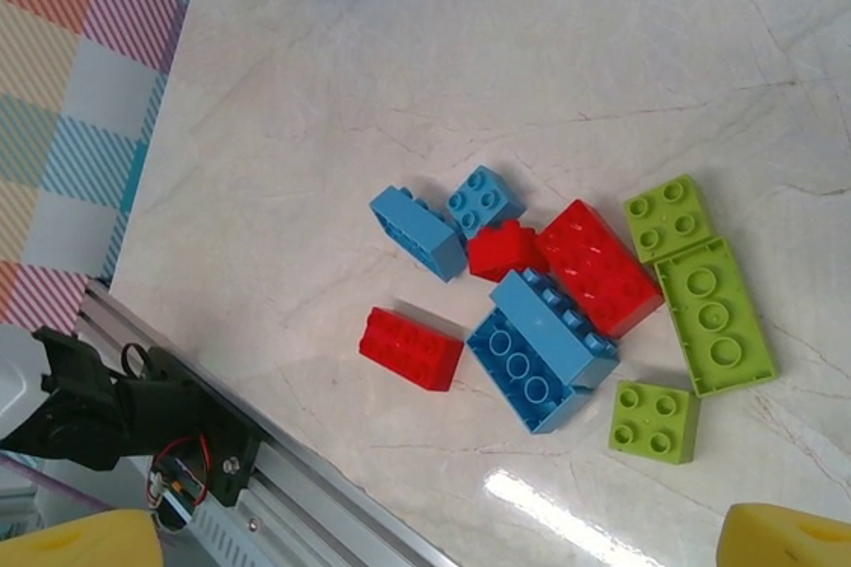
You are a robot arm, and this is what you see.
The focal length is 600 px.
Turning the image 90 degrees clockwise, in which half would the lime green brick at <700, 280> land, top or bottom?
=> Bottom.
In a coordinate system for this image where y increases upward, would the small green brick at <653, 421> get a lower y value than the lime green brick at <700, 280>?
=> Yes.
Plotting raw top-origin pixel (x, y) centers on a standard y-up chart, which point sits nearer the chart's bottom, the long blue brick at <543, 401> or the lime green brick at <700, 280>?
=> The lime green brick.
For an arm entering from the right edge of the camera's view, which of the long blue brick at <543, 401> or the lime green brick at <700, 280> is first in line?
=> The lime green brick.
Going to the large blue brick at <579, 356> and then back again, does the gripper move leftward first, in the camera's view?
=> No.
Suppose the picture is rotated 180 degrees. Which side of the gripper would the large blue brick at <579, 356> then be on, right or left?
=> Left.
